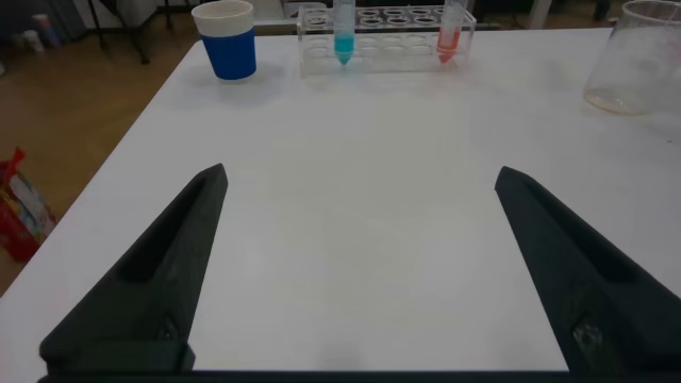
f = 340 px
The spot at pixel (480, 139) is 0.0 centimeters above the table.
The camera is 22.8 centimeters above the table.
